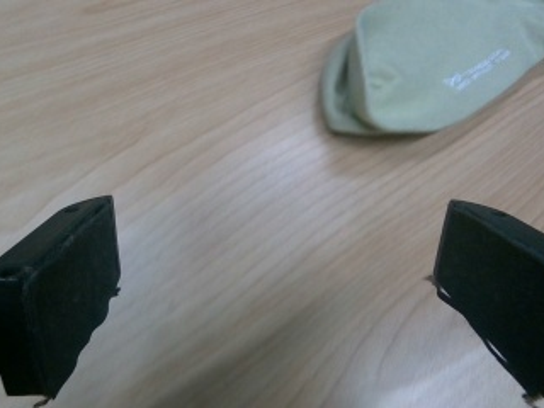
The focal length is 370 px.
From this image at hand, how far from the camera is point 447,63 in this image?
203 millimetres

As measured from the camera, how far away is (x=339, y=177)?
165mm

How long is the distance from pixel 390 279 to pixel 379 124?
0.220 ft

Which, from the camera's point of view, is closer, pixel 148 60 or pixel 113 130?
pixel 113 130

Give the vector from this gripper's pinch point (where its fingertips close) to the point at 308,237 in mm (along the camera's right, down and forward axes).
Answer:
(14, 6, 36)

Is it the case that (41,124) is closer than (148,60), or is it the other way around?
(41,124)

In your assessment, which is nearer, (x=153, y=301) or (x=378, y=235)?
(x=153, y=301)

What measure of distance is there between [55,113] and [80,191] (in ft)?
0.147

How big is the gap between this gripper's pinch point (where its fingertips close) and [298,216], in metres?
0.041

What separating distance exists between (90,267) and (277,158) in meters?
0.104

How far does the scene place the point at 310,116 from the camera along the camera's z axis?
7.08 inches

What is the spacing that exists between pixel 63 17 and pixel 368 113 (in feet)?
0.550

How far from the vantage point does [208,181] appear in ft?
0.510

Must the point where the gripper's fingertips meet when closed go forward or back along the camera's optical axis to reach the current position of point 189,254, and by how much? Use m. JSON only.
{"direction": "forward", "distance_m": 0.025}

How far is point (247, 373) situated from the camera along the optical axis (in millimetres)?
123

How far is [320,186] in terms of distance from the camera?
16.2 centimetres

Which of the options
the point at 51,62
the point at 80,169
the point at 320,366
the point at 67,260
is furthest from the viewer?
the point at 51,62

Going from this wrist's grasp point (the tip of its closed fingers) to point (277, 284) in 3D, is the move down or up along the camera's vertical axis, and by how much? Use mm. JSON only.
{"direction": "down", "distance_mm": 23}

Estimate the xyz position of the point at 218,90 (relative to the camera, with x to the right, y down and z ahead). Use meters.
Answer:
(-0.026, -0.055, 0.179)

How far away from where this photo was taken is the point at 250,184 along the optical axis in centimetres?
15.7

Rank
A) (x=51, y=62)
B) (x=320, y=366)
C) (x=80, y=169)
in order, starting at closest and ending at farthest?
1. (x=320, y=366)
2. (x=80, y=169)
3. (x=51, y=62)

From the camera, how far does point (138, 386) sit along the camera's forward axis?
0.116m

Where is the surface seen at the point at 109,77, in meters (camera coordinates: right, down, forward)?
(-0.079, -0.062, 0.174)

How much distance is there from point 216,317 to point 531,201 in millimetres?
149

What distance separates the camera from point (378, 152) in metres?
0.175

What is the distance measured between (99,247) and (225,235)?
6.8 centimetres

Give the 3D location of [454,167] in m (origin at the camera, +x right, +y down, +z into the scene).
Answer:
(0.084, -0.017, 0.177)
